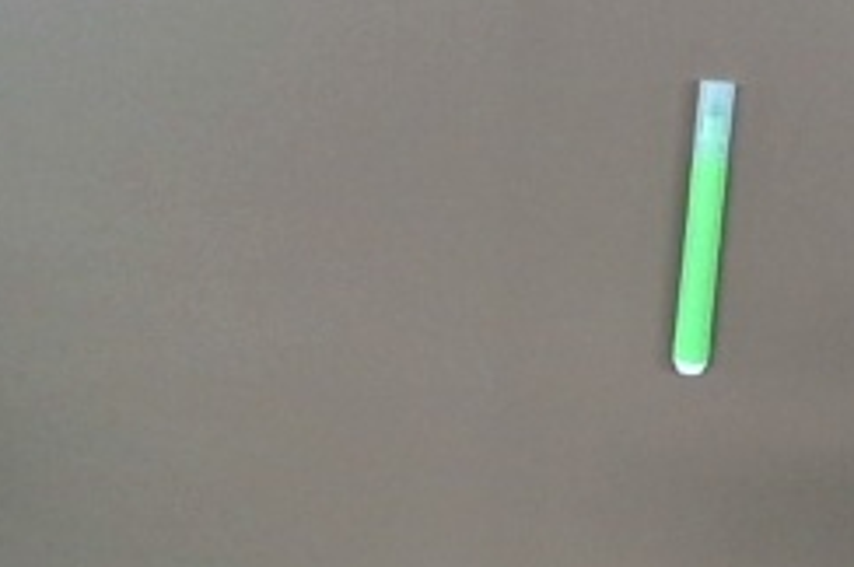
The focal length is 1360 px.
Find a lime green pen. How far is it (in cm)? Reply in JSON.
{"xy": [719, 99], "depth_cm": 58.5}
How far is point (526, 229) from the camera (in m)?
0.601
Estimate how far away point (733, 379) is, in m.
0.612
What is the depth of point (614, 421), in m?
0.617
